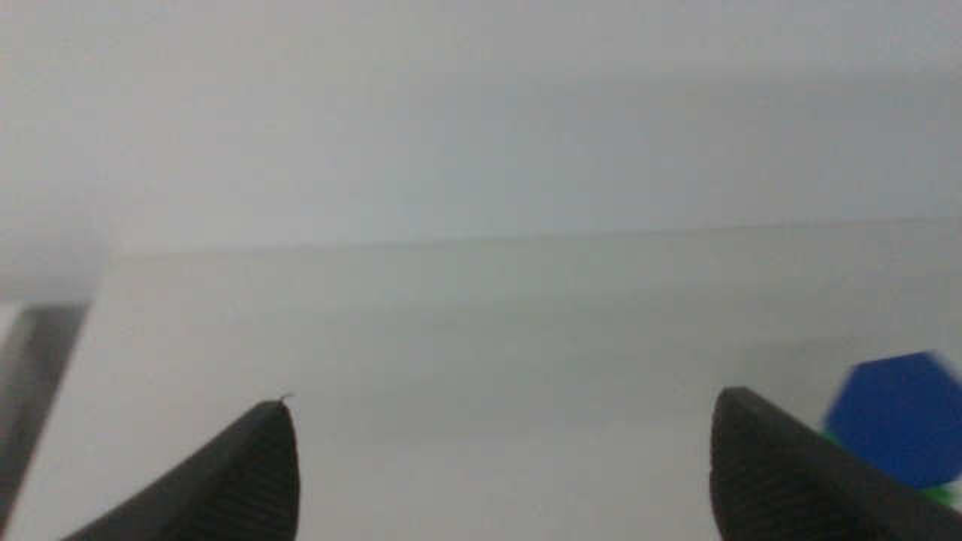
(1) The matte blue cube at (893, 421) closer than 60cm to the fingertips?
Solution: Yes
